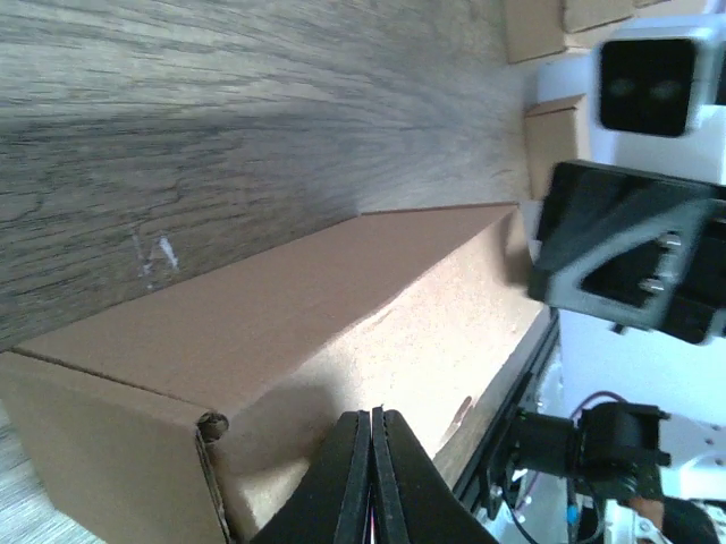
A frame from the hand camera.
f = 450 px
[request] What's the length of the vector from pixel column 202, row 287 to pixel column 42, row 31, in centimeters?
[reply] 8.7 cm
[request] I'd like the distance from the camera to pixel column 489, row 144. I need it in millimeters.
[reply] 453 mm
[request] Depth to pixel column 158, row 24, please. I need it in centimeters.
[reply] 15.5 cm
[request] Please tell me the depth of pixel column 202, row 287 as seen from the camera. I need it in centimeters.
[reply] 15.3 cm
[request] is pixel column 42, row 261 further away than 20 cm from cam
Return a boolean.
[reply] false
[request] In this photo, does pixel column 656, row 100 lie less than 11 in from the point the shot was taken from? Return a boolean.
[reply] true
